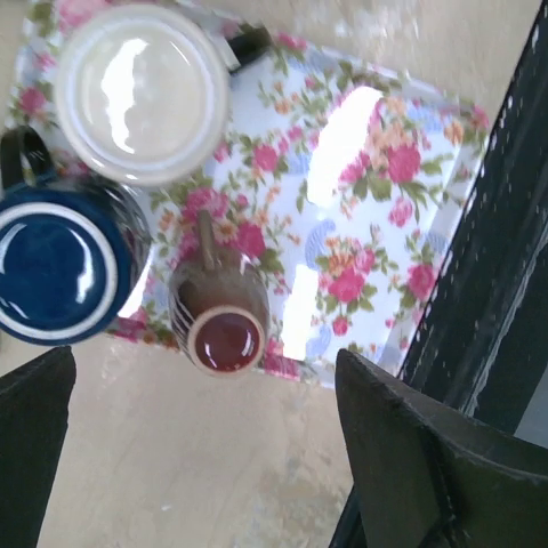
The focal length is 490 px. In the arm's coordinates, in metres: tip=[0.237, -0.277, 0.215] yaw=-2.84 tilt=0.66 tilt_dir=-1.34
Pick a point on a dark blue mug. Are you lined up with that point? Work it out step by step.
Dark blue mug: at (61, 239)
Going straight down, the gripper lands at: (202, 279)
Offset right in the image ≈ -0.069 m
Offset up in the image ≈ 0.026 m
Image right, in the arm's axes = (cos(yaw), sin(yaw)) = (cos(-2.84), sin(-2.84)) = (-0.955, -0.297)
Image up, in the arm's axes = (-sin(yaw), cos(yaw)) = (0.297, -0.955)
Move = offset right · image right + offset up · image up = -0.069 · (-0.955, -0.297) + 0.026 · (0.297, -0.955) = (0.074, -0.004) m
Goal = tip + move = (0.237, -0.277) + (0.074, -0.004) = (0.311, -0.281) m
Distance to move = √(0.074² + (-0.004)²) = 0.074 m
Lined up (within 0.02 m)? 0.074 ≥ 0.02, so no
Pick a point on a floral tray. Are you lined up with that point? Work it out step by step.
Floral tray: at (332, 185)
Going straight down, the gripper lands at: (202, 279)
Offset right in the image ≈ 0.088 m
Offset up in the image ≈ 0.053 m
Image right, in the arm's axes = (cos(yaw), sin(yaw)) = (cos(-2.84), sin(-2.84)) = (-0.955, -0.297)
Image up, in the arm's axes = (-sin(yaw), cos(yaw)) = (0.297, -0.955)
Move = offset right · image right + offset up · image up = 0.088 · (-0.955, -0.297) + 0.053 · (0.297, -0.955) = (-0.068, -0.077) m
Goal = tip + move = (0.237, -0.277) + (-0.068, -0.077) = (0.169, -0.354) m
Distance to move = √((-0.068)² + (-0.077)²) = 0.103 m
Lined up (within 0.02 m)? 0.103 ≥ 0.02, so no
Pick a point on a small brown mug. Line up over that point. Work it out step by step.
Small brown mug: at (218, 293)
Going straight down, the gripper lands at: (202, 279)
Offset right in the image ≈ 0.009 m
Offset up in the image ≈ -0.005 m
Image right, in the arm's axes = (cos(yaw), sin(yaw)) = (cos(-2.84), sin(-2.84)) = (-0.955, -0.297)
Image up, in the arm's axes = (-sin(yaw), cos(yaw)) = (0.297, -0.955)
Move = offset right · image right + offset up · image up = 0.009 · (-0.955, -0.297) + (-0.005) · (0.297, -0.955) = (-0.010, 0.002) m
Goal = tip + move = (0.237, -0.277) + (-0.010, 0.002) = (0.227, -0.275) m
Distance to move = √((-0.010)² + 0.002²) = 0.010 m
Lined up to begin with (within 0.02 m)? 0.010 < 0.02, so yes
